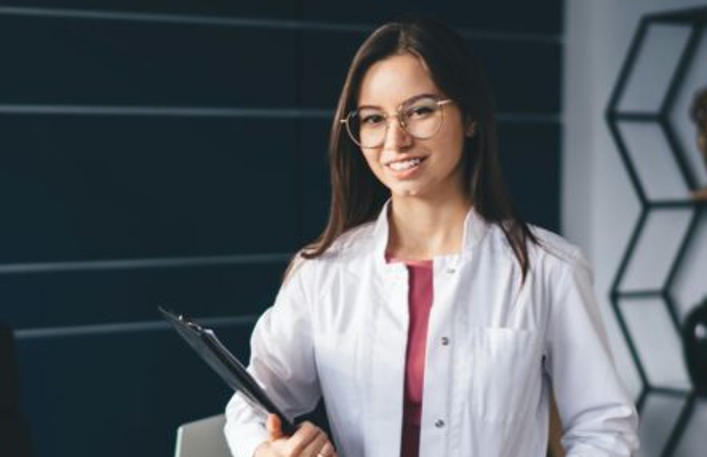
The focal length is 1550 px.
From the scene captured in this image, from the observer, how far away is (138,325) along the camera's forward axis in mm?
5081

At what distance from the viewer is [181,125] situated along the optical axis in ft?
17.0

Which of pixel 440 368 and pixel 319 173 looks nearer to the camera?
pixel 440 368

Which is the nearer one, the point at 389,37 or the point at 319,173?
the point at 389,37

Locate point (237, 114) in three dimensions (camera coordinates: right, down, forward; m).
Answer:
(-0.40, -0.39, 5.30)

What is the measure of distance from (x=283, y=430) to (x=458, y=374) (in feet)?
0.70

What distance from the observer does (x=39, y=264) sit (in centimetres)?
488

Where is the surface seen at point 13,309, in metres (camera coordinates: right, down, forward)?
(-1.07, 0.25, 4.83)

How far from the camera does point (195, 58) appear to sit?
5.20m

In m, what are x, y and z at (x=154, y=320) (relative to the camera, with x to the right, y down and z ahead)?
(-0.67, 0.31, 5.15)

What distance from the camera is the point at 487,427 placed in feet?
5.85

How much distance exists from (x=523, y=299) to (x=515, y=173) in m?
4.17

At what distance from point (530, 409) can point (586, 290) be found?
0.16 meters

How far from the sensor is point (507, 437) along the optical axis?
179 cm

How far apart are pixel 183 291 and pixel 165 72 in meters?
0.73

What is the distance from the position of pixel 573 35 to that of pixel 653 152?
61cm

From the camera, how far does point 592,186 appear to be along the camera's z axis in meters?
6.13

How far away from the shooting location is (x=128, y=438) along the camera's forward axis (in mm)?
5055

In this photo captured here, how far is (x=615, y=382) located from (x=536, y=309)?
0.13 m

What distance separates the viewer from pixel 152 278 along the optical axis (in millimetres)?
5110

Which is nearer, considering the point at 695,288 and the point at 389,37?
the point at 389,37
